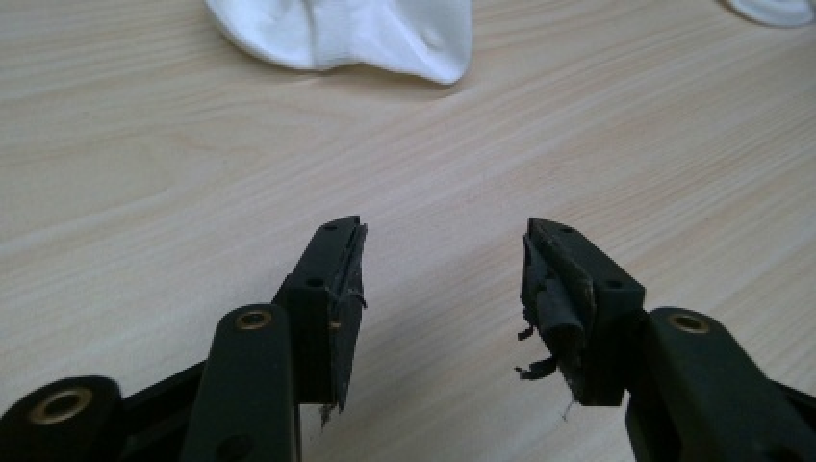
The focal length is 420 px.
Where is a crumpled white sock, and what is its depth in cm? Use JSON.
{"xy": [347, 33], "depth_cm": 16.9}
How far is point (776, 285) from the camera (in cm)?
15.3
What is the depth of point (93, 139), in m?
0.14
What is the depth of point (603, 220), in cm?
15.7
